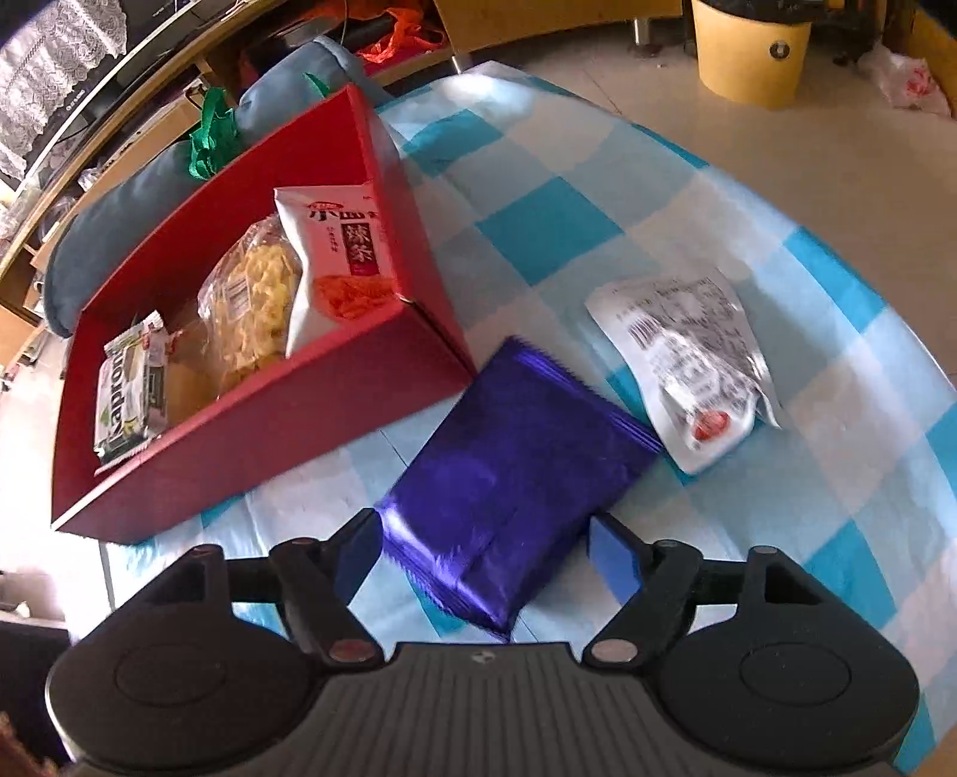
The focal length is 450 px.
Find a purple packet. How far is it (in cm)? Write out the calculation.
Pixel: (506, 484)
Opposite edges: (426, 593), (588, 388)
Size in the image = sqrt((588 - 426)^2 + (593 - 388)^2) = 261 px
Real size ≈ 8.7 cm
Distance from the camera = focal length * real size / size in the image = 450 * 8.7 / 261 = 15.0 cm
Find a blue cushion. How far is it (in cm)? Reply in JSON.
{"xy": [167, 174], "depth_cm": 27.0}
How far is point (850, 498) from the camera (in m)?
0.132
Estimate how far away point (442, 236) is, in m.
0.221
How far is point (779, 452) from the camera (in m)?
0.147
